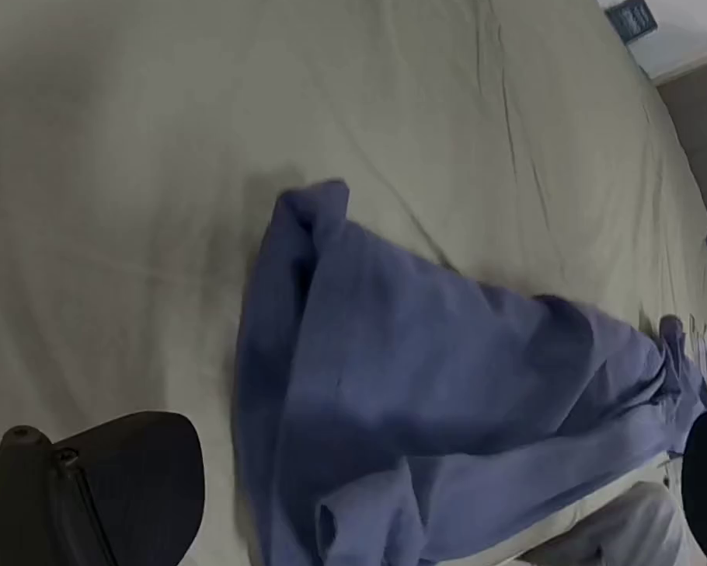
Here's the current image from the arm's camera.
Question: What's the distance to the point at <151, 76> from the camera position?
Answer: 13.7 centimeters

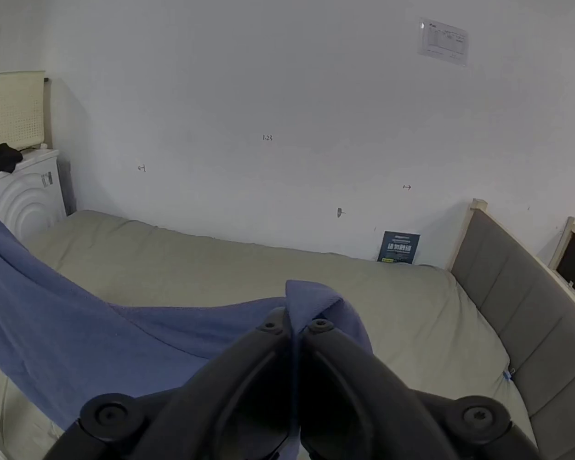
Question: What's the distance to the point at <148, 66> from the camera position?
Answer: 95.3 centimeters

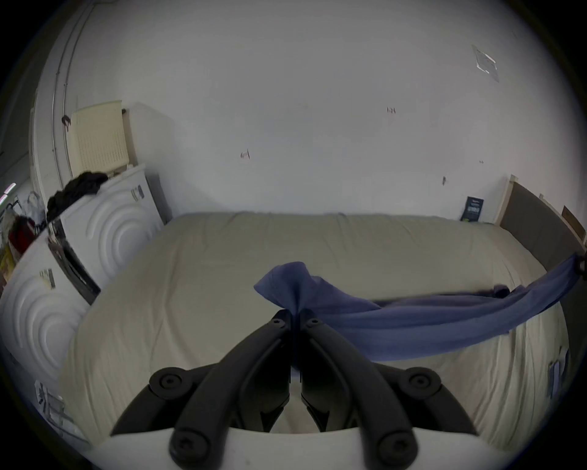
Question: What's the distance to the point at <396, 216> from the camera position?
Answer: 63.0 centimeters

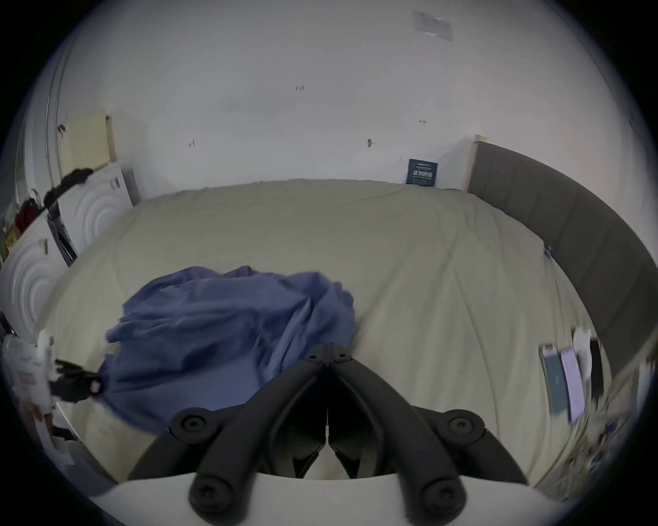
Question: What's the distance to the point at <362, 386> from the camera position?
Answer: 6.9 centimeters

